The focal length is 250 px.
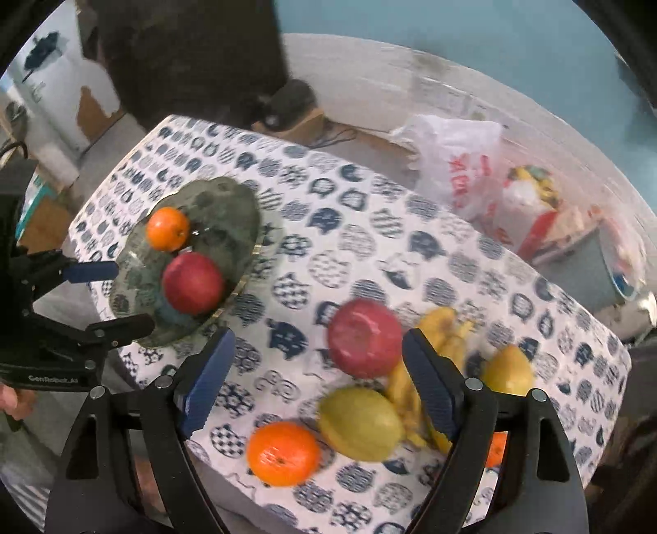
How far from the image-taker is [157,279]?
1.053 feet

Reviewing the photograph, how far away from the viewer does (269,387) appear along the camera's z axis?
23.4 cm

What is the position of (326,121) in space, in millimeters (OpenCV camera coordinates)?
(37, -588, 915)

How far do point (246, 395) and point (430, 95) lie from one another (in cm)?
82.7

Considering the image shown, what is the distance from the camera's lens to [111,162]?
125.6 cm

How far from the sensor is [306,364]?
0.244 metres

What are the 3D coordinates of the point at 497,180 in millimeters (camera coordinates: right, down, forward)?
(483, -228, 526)

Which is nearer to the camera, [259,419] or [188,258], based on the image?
[259,419]

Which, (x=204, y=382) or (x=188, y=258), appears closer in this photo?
(x=204, y=382)

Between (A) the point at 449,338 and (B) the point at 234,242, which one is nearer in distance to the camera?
(A) the point at 449,338

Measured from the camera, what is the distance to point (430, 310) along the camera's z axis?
0.850 ft

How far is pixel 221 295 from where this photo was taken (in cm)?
26.5

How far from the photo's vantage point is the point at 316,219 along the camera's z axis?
0.989ft

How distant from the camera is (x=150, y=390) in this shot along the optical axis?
2.53 inches

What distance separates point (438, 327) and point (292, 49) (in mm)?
992

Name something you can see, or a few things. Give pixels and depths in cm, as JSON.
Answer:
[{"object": "bench", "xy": [472, 263], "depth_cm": 26.2}, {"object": "green apple", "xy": [360, 422], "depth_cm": 17.1}, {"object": "red apple", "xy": [364, 337], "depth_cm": 20.0}]

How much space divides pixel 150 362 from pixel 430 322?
12.96 inches

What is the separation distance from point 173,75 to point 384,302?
2.558 ft
